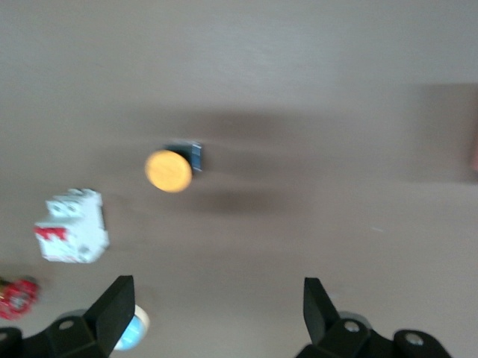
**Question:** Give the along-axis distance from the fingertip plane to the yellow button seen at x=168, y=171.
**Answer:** 111 mm or so.

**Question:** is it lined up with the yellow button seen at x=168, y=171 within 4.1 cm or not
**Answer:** nope

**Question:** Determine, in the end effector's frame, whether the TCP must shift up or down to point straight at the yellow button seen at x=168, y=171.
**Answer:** It's up.

